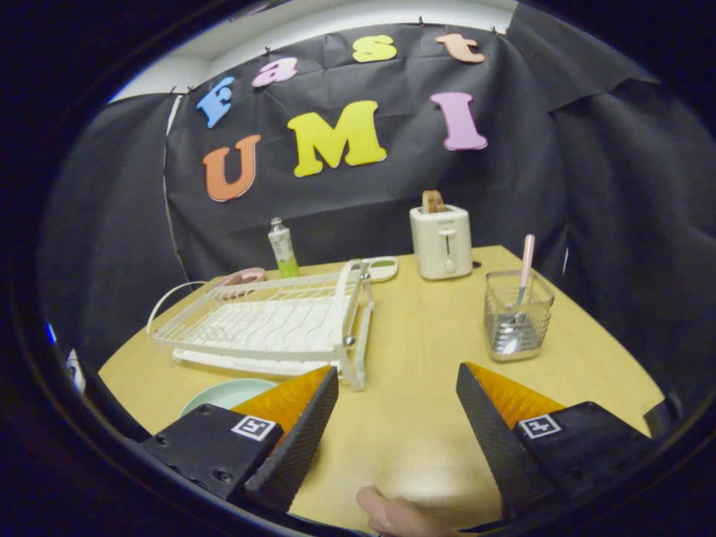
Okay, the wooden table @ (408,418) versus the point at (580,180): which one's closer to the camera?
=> It looks like the wooden table @ (408,418) is nearer.
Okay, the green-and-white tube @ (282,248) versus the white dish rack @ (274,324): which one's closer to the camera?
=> It looks like the white dish rack is nearer.
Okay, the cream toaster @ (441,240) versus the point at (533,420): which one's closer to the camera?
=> It looks like the point at (533,420) is nearer.
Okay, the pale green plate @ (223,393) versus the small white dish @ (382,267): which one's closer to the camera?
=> It looks like the pale green plate is nearer.
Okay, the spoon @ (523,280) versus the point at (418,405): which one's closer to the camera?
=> It looks like the point at (418,405) is nearer.
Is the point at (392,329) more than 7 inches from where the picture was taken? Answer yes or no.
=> Yes.
